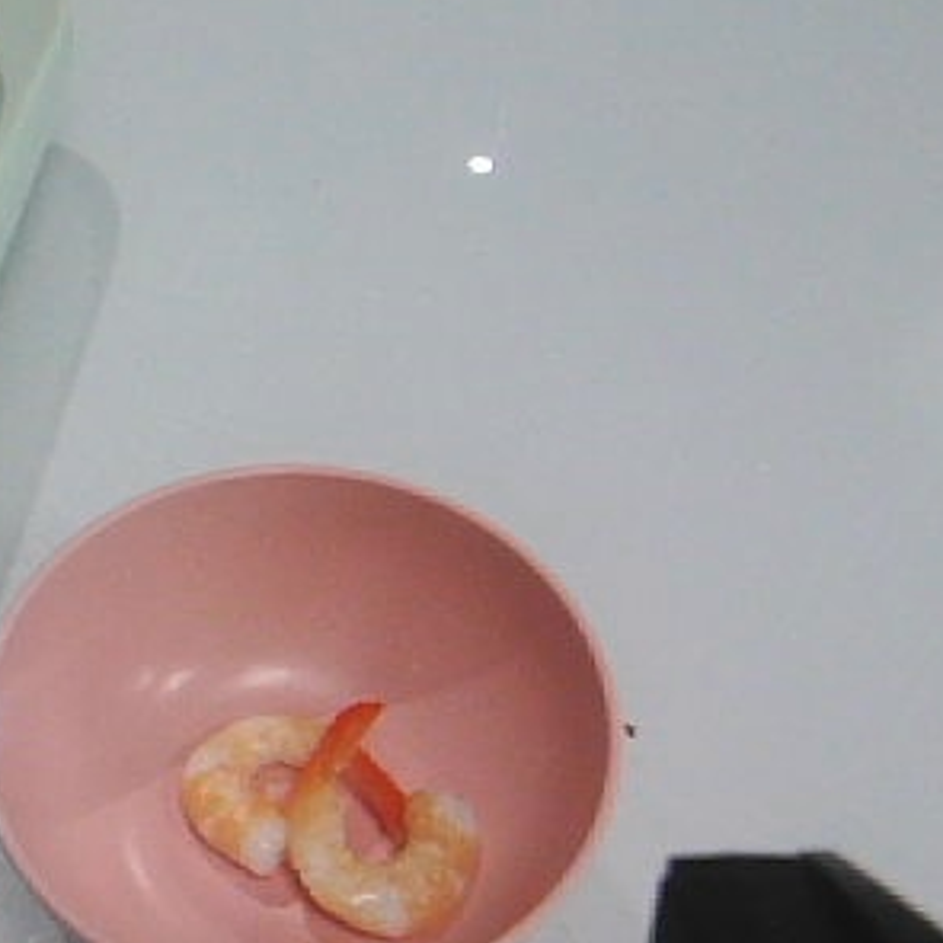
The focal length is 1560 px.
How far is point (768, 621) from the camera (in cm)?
41.0
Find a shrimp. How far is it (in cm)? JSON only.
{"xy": [234, 810], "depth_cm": 35.8}
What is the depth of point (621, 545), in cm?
42.6
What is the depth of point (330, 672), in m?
0.38
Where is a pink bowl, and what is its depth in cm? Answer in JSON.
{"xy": [234, 596], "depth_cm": 37.4}
